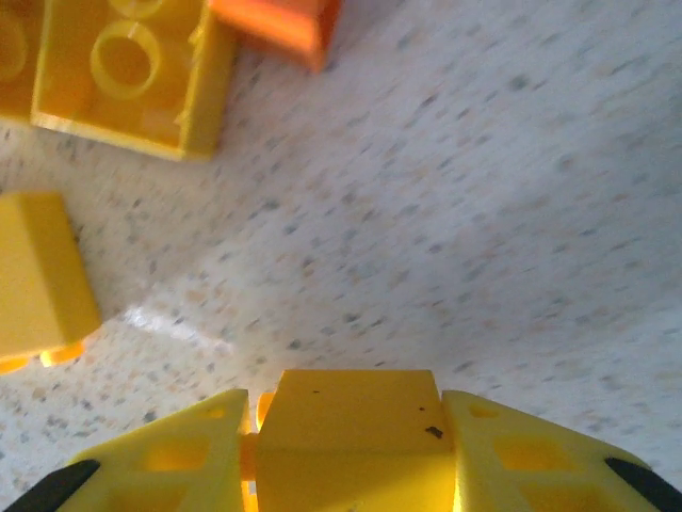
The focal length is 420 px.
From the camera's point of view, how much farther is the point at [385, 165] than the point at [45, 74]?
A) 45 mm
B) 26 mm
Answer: B)
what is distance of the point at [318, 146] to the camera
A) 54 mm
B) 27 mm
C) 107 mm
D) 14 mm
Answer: C)
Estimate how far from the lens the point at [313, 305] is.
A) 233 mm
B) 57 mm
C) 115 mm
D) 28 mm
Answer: C)
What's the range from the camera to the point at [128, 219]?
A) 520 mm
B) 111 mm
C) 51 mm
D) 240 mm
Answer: B)
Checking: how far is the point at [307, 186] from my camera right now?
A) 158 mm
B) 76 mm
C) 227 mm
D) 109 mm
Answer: D)
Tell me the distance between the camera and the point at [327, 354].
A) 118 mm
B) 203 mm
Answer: A)
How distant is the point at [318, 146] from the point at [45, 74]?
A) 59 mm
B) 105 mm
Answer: A)
